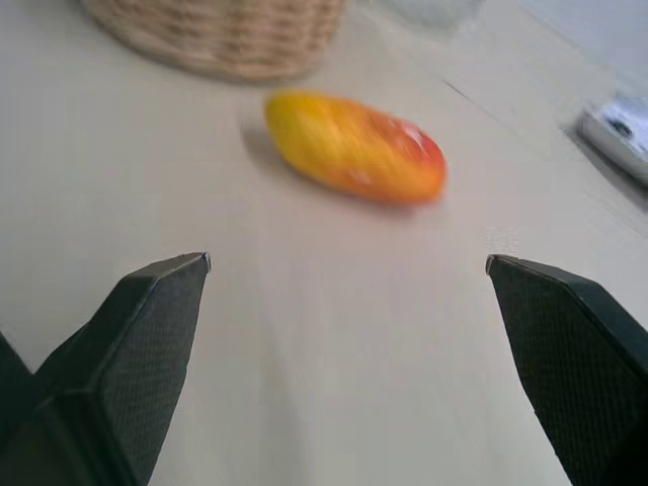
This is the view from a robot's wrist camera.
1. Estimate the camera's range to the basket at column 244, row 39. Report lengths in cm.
~24.8cm
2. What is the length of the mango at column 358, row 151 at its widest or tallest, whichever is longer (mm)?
~113mm
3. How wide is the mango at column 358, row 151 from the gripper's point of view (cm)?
~5.3cm
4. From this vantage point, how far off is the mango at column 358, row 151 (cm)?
~21.9cm
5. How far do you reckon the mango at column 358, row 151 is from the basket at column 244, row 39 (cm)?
~10.7cm
